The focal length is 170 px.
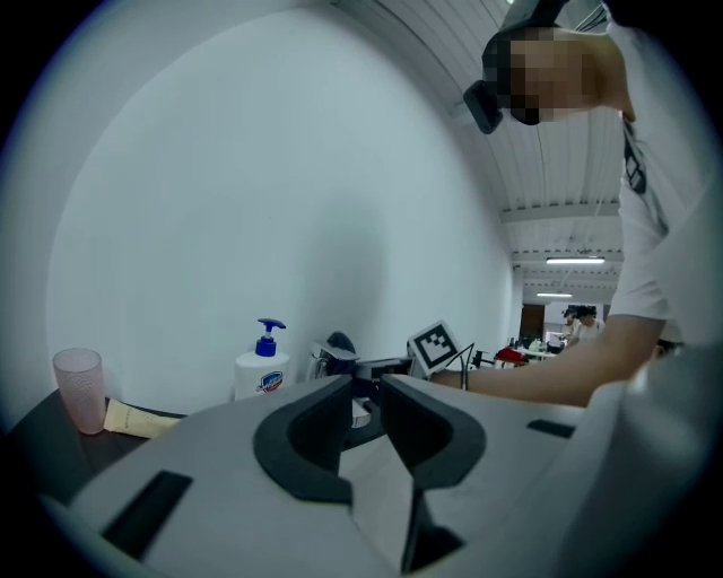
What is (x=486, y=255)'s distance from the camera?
1.289 meters

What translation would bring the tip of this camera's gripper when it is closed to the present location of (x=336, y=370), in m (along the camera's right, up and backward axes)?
(-0.053, -0.084, -0.157)

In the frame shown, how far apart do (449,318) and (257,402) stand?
86.0 cm

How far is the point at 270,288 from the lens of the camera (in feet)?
0.955

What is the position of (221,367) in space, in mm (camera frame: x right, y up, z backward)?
(-248, -138, -234)

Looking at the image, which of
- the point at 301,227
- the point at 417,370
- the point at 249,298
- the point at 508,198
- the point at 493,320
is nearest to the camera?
the point at 417,370

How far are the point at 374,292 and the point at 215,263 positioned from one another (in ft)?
1.175

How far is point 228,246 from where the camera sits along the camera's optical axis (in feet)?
0.793

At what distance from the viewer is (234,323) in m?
0.252

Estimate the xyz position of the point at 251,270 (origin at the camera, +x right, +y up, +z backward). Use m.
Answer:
(-0.197, 0.033, -0.268)

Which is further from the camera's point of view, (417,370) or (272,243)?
(272,243)

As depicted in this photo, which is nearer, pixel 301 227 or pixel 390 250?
pixel 301 227

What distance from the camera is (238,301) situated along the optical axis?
25.6cm

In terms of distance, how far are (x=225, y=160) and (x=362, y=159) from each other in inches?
13.44

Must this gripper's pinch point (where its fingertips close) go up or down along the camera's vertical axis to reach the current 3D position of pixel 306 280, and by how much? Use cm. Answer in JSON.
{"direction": "up", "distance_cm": 7.1}

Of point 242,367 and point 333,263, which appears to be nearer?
point 242,367

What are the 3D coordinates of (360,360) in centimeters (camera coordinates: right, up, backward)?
(-0.6, -19.0, -43.1)

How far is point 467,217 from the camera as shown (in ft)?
3.126

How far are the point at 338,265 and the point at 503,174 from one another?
101.65 inches

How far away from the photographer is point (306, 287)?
337mm

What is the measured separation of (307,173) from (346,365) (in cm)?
39.5

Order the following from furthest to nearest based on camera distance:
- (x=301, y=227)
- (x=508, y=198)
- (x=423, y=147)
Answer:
(x=508, y=198) > (x=423, y=147) > (x=301, y=227)

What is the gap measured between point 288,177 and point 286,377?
37.9 centimetres

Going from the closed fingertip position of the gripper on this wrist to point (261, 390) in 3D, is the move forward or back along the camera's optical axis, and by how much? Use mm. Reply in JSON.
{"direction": "forward", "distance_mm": 92}

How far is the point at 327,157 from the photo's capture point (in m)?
0.345

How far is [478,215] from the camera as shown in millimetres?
1153

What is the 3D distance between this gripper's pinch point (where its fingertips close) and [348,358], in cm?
15.1
